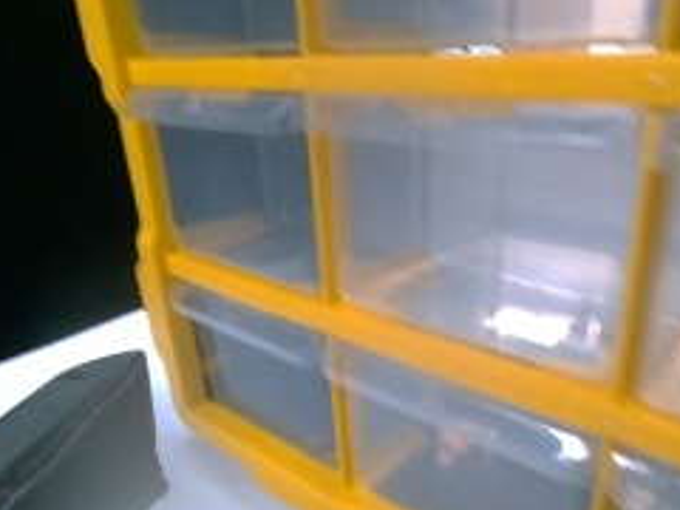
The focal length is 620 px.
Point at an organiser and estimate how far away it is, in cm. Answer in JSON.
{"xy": [485, 188], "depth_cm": 19.4}
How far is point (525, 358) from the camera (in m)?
0.206
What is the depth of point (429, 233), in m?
0.218
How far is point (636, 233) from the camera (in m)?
0.163
